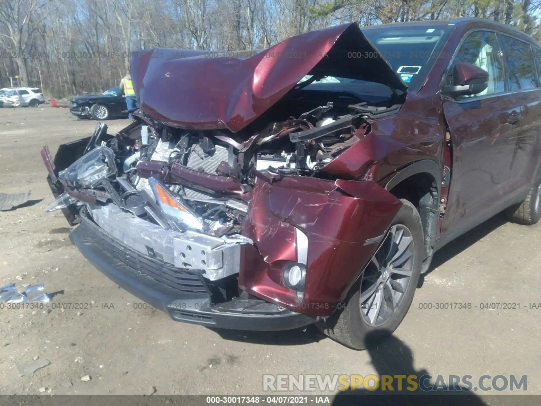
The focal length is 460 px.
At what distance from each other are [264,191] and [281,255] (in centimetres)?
37

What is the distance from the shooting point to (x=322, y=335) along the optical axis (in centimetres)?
314

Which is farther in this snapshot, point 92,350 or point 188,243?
point 92,350

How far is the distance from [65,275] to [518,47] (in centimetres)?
474

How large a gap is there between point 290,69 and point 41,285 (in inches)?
102

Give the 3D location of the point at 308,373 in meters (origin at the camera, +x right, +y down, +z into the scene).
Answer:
(0.23, 1.02, 2.75)

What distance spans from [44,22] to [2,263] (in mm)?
52607

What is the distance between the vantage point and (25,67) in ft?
140

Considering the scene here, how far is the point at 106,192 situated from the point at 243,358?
152 centimetres

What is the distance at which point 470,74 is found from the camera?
3000 mm

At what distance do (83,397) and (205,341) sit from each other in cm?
81

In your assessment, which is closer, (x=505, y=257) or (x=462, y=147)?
(x=462, y=147)

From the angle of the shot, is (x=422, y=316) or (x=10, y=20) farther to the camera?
(x=10, y=20)

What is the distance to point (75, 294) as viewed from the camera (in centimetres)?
358

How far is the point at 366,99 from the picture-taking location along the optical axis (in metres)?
3.20

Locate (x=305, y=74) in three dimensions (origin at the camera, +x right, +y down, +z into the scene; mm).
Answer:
(194, -724, 2572)

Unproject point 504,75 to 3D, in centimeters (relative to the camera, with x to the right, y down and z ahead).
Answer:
(210, -114, 411)

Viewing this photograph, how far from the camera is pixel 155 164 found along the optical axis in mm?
3152

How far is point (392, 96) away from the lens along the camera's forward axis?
2.96m

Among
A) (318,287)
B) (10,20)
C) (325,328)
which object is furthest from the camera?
(10,20)

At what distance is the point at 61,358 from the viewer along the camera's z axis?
2848 mm

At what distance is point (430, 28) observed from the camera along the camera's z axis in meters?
3.63

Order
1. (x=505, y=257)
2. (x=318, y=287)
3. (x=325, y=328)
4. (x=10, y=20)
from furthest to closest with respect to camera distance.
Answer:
(x=10, y=20)
(x=505, y=257)
(x=325, y=328)
(x=318, y=287)
